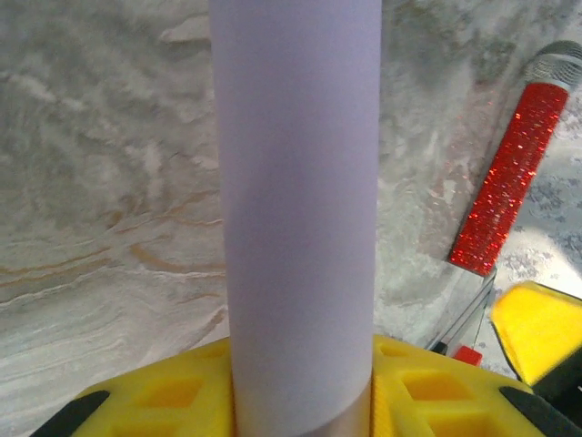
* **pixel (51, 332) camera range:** 97 mm
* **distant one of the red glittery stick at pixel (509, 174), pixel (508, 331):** The red glittery stick at pixel (509, 174)
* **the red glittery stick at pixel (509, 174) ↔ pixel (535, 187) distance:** 238 mm
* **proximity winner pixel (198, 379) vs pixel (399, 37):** Pixel (198, 379)
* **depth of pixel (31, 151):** 82 mm
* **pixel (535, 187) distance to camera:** 516 mm
